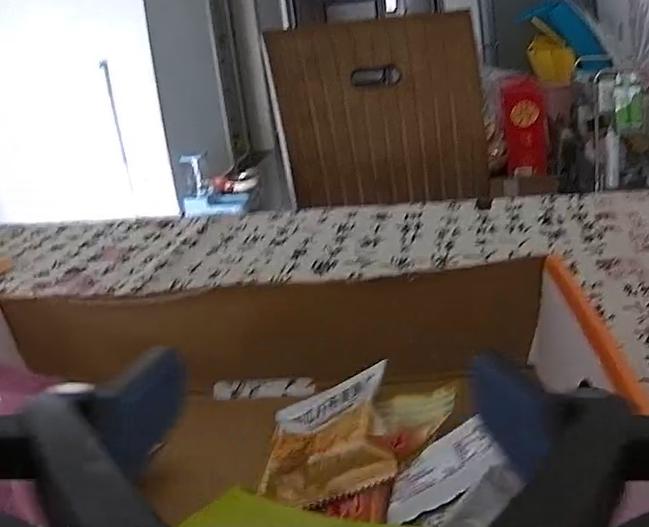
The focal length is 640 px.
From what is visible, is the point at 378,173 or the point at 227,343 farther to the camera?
the point at 378,173

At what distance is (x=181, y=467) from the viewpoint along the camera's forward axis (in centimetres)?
30.1

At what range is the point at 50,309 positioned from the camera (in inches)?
13.71

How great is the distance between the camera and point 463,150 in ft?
3.747

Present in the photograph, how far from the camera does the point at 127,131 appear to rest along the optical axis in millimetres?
2750

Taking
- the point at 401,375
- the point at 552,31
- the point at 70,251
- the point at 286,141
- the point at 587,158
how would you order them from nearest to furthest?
the point at 401,375 → the point at 70,251 → the point at 286,141 → the point at 587,158 → the point at 552,31

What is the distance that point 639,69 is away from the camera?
1.981m

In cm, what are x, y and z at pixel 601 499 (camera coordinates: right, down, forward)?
(3.2, 2.8, 6.7)

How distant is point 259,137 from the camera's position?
156.04 inches

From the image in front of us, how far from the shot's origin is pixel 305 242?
1.871ft

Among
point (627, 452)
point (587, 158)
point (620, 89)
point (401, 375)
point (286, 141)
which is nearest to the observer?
point (627, 452)

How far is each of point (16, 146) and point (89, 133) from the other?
1.455ft

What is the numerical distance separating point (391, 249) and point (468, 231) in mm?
72

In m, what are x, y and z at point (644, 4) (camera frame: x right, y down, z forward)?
(1.082, -0.853, 1.841)

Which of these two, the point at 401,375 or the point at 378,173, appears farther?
the point at 378,173

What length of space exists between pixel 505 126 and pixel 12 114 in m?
2.325

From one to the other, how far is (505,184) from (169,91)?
172.0 cm

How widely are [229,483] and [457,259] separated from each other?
27.3 centimetres

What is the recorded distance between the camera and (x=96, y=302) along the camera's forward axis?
0.343 meters

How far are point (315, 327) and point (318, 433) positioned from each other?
71 millimetres

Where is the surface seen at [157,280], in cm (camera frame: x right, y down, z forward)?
(-13.9, 1.5, 52.5)

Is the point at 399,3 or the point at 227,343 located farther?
the point at 399,3

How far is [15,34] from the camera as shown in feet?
8.669
